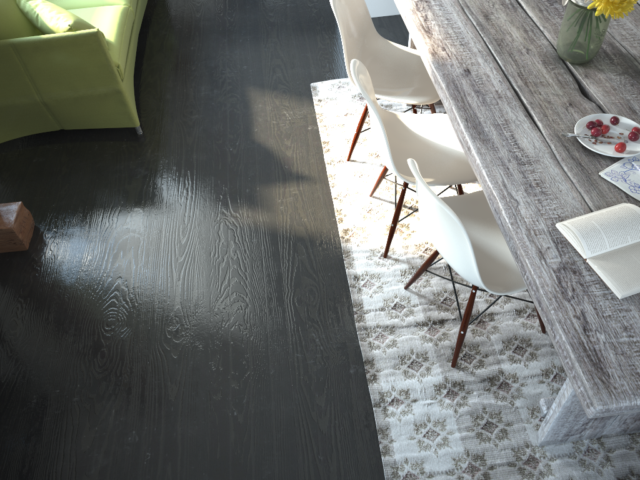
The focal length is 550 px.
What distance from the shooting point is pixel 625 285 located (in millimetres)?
1269

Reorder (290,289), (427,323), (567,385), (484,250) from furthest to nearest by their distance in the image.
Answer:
(290,289)
(427,323)
(484,250)
(567,385)

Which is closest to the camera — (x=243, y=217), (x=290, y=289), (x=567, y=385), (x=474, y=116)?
(x=567, y=385)

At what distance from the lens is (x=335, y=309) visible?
225cm

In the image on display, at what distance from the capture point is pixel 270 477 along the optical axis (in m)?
1.81

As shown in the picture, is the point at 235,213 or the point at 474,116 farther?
the point at 235,213

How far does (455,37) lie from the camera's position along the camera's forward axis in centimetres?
209

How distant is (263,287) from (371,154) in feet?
3.20

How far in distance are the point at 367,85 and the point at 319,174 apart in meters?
0.77

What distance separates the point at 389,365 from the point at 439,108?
5.40 ft

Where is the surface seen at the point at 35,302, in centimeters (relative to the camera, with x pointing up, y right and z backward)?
(-27, -120, -235)

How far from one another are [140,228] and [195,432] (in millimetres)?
1076

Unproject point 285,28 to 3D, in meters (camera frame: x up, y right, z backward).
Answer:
(1.46, -0.24, -3.83)

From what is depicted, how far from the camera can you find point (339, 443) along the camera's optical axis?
6.16 ft

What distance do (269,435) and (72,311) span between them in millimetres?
1020

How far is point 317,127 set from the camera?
306 centimetres

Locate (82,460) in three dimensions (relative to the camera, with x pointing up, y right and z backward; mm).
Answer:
(-752, -809, -1886)

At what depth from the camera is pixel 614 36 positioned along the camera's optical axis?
2.04m

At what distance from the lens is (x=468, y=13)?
222 centimetres

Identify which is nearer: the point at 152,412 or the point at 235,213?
the point at 152,412

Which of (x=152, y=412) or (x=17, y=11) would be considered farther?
(x=17, y=11)

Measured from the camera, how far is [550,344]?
2.08 meters

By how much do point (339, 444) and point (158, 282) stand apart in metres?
1.05
